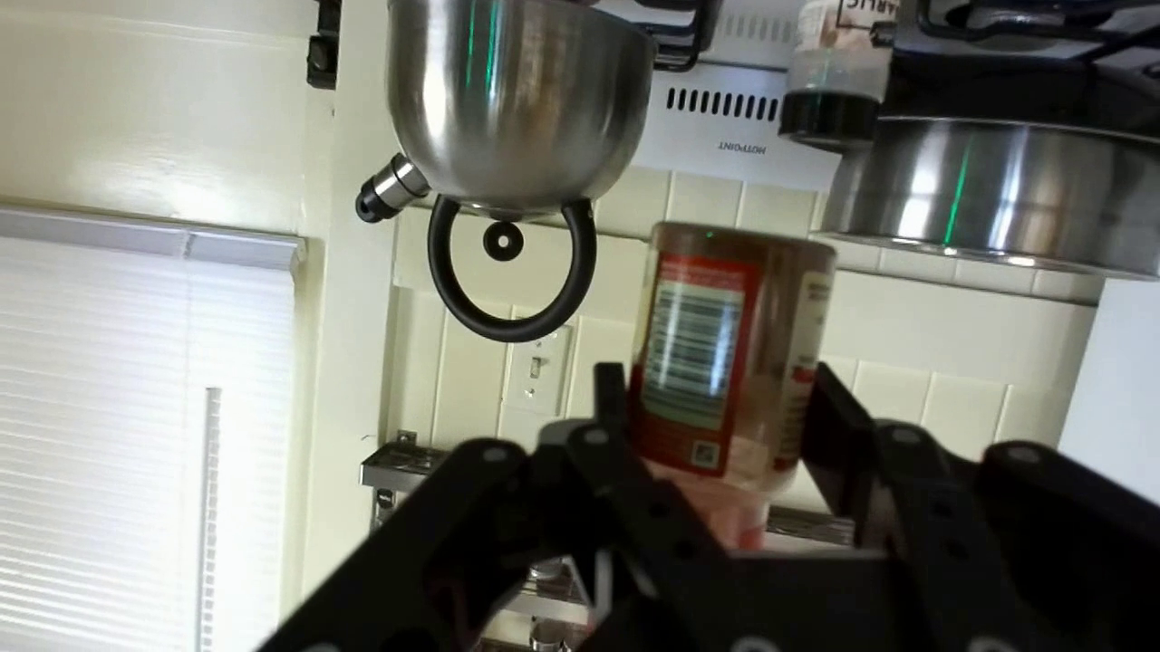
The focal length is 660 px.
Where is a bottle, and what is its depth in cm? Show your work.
Pixel: (698, 353)
Edges: (698, 487), (747, 231)
Span in the image = sqrt((747 - 698)^2 + (487 - 231)^2) = 261 px
Real span: about 5.5 cm
Depth = focal length * real span / span in the image = 660 * 5.5 / 261 = 13.9 cm
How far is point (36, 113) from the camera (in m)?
1.011
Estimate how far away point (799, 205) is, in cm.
72.9
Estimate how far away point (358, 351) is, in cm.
83.0
